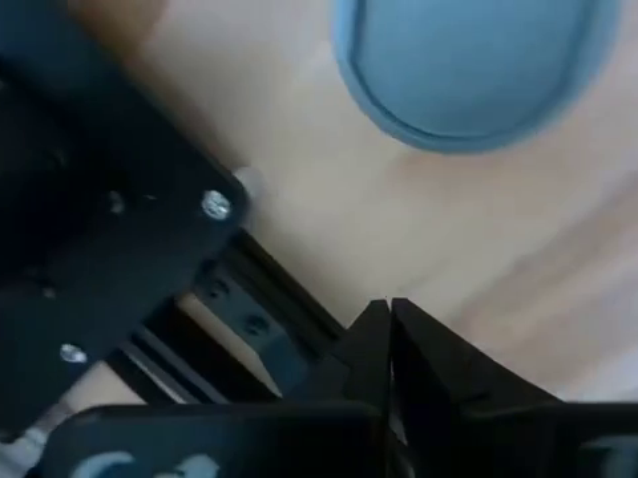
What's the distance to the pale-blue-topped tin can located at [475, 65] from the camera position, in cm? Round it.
13 cm.
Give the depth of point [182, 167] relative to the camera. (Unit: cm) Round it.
15 cm.
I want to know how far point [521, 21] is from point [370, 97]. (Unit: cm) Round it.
5 cm.
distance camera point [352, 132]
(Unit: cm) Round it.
15 cm.
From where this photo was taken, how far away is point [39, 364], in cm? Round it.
20 cm.
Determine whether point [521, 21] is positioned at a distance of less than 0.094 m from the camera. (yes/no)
No.
